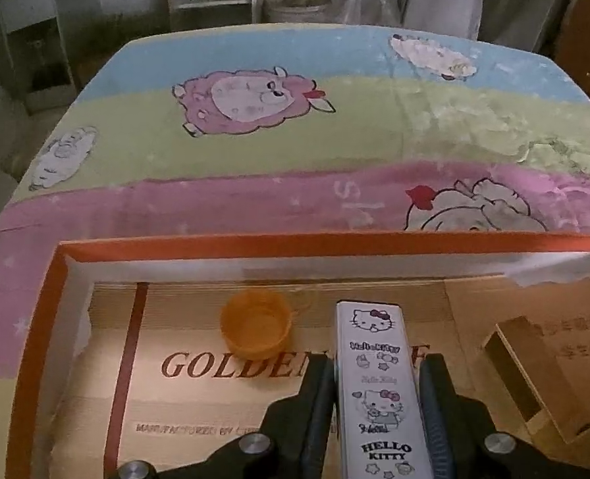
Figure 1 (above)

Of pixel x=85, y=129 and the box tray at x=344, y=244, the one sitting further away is pixel x=85, y=129.
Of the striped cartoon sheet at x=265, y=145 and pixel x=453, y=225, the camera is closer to pixel x=453, y=225.
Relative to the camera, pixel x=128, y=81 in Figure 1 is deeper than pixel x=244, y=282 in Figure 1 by 6 inches.
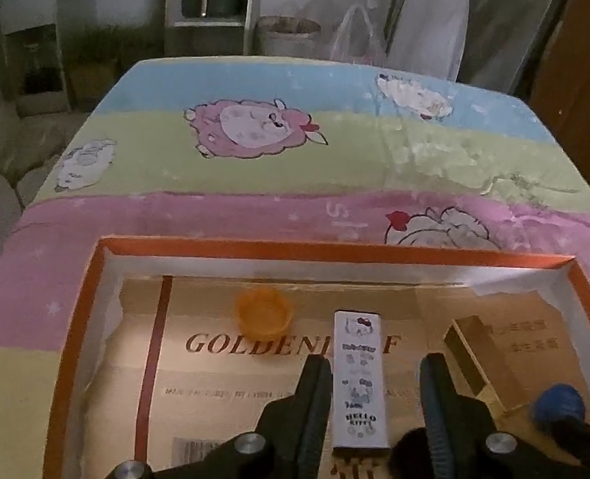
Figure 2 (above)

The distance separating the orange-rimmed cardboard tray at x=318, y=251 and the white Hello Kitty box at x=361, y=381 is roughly 3 inches.
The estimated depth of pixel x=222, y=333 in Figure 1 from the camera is 6 inches.
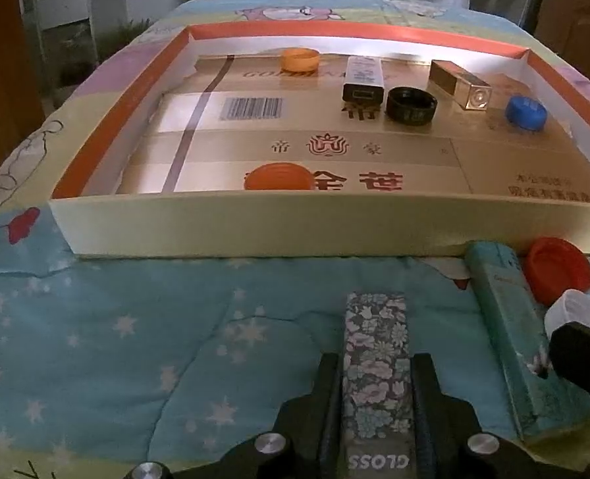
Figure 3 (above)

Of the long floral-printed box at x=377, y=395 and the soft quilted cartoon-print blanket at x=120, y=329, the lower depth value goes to the long floral-printed box.
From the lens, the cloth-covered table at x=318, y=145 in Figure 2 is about 13 inches away.
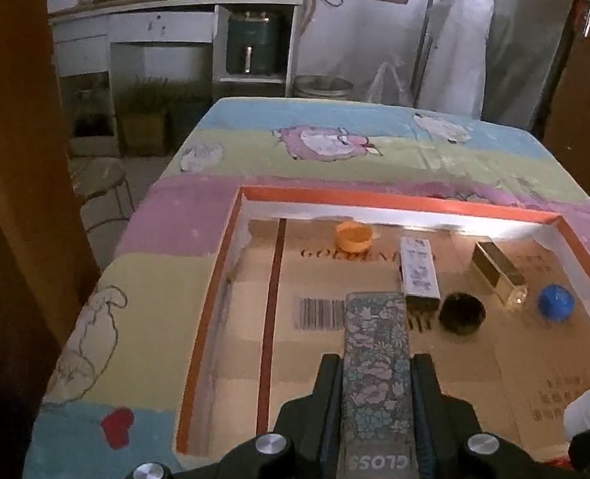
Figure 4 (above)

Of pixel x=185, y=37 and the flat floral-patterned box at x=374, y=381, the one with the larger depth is pixel x=185, y=37.
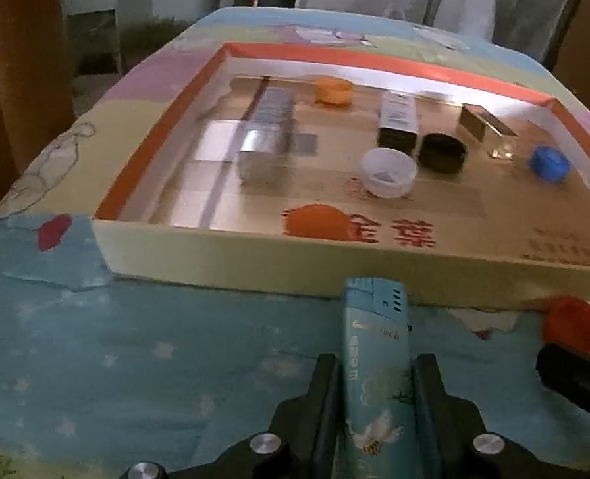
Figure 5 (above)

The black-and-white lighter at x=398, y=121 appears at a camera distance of 10 inches.
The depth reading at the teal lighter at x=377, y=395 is 4 inches.
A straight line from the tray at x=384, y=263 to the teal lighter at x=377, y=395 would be 2 inches long.
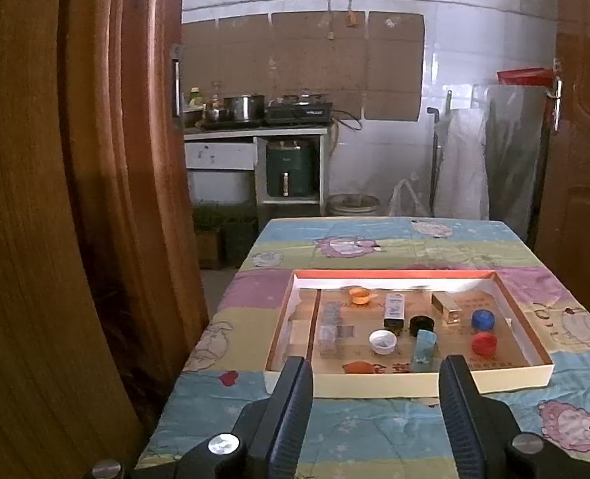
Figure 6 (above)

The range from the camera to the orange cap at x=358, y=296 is 21 inches.
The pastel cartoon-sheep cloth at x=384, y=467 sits 12 inches from the camera.
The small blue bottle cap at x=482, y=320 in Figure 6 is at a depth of 18 inches.
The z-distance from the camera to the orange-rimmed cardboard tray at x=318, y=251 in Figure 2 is 9 inches.
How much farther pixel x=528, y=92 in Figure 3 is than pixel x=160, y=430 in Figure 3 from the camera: 7 inches.
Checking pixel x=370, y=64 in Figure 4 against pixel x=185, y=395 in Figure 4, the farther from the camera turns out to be pixel x=370, y=64 in Figure 4.
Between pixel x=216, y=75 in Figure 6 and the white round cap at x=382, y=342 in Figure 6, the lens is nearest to the white round cap at x=382, y=342 in Figure 6.
